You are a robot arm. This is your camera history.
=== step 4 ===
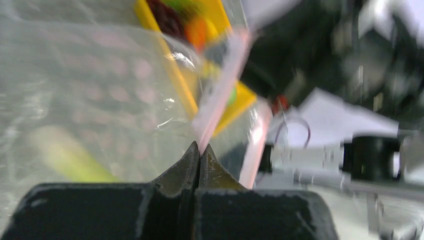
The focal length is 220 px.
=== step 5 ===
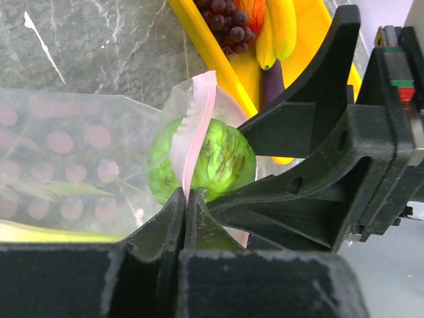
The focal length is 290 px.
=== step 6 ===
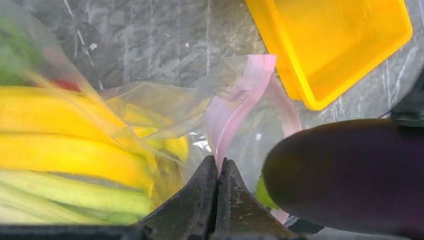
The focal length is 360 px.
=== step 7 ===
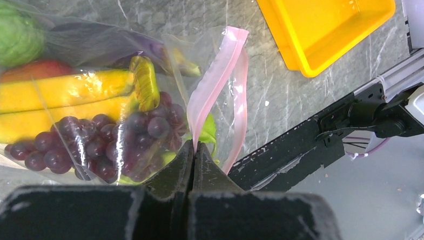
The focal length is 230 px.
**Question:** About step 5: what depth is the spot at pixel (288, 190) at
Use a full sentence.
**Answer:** The spot at pixel (288, 190) has a depth from the camera of 13.4 centimetres.

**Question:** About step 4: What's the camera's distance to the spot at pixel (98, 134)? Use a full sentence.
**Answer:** The camera is separated from the spot at pixel (98, 134) by 43.7 centimetres.

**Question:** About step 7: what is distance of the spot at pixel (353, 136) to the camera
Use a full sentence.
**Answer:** Seen from the camera, the spot at pixel (353, 136) lies at a depth of 54.1 centimetres.

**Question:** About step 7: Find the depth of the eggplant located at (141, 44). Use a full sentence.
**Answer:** The camera sees the eggplant located at (141, 44) at a depth of 32.6 centimetres.

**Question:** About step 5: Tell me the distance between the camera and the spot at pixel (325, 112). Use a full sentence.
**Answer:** From the lens, the spot at pixel (325, 112) is about 17.9 centimetres away.

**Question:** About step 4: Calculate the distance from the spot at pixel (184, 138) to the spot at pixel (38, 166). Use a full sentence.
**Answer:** The estimated distance from the spot at pixel (38, 166) to the spot at pixel (184, 138) is 30.8 centimetres.

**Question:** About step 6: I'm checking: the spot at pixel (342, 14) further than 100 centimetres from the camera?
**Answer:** No

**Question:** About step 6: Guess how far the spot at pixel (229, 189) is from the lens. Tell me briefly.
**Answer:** The depth of the spot at pixel (229, 189) is 10.5 centimetres.

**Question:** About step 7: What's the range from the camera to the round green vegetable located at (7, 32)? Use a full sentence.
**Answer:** The camera's distance to the round green vegetable located at (7, 32) comes out to 23.3 centimetres.

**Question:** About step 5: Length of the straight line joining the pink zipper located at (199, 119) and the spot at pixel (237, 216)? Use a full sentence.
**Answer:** The actual distance between the pink zipper located at (199, 119) and the spot at pixel (237, 216) is close to 6.4 centimetres.

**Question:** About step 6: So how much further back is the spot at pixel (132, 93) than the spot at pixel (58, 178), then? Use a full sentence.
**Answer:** Measured from the camera, the spot at pixel (132, 93) sits behind the spot at pixel (58, 178) by 10.4 centimetres.

